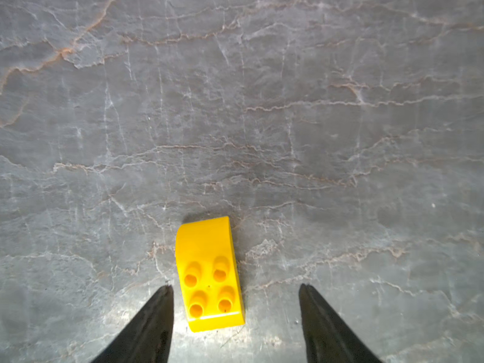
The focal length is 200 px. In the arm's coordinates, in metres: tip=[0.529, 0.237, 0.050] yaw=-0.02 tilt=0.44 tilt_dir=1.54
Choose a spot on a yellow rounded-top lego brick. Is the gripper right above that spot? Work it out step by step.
Yellow rounded-top lego brick: pixel (208, 272)
Where the gripper would land: (238, 276)
Offset right in the picture ≈ -0.017 m
Offset up in the picture ≈ 0.002 m
Picture right, in the arm's axes = (cos(yaw), sin(yaw)) = (cos(-0.02), sin(-0.02)) = (1.000, -0.020)
Picture up, in the arm's axes = (-sin(yaw), cos(yaw)) = (0.020, 1.000)
Move = offset right × picture right + offset up × picture up = -0.017 × (1.000, -0.020) + 0.002 × (0.020, 1.000) = (-0.017, 0.002) m
Target = tip + move = (0.529, 0.237) + (-0.017, 0.002) = (0.512, 0.239) m
Length of the move = √((-0.017)² + 0.002²) = 0.017 m
Lined up (within 0.02 m)? 0.017 < 0.02, so yes
